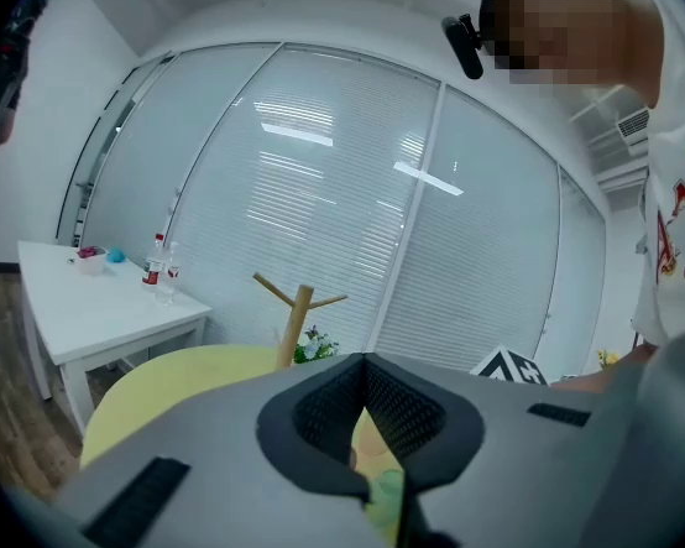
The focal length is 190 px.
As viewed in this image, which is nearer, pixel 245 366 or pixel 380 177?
pixel 245 366

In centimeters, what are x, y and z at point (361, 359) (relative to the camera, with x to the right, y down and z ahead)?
(1.1, 5.0, 10.5)

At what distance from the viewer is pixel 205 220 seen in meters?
0.759

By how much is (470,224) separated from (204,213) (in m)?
1.270

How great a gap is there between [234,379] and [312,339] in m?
0.252

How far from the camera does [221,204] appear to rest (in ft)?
2.489

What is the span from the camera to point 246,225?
76.5 cm

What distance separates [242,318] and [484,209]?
4.149ft

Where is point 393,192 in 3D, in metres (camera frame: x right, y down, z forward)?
(0.224, -0.363, 0.762)

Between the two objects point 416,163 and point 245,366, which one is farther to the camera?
point 416,163

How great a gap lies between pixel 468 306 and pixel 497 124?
3.845 ft

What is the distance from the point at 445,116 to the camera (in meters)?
0.740

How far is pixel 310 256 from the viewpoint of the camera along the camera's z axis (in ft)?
2.532

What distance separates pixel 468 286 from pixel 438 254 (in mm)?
222

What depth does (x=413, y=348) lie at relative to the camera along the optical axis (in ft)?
2.566

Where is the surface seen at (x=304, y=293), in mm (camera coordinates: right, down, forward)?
(-52, 27, 255)

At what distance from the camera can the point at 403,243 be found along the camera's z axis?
758 millimetres

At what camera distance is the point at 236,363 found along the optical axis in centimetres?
52.8

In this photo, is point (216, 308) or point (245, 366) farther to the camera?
point (216, 308)

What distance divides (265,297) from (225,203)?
0.467 m

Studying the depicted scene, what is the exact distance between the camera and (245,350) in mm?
617
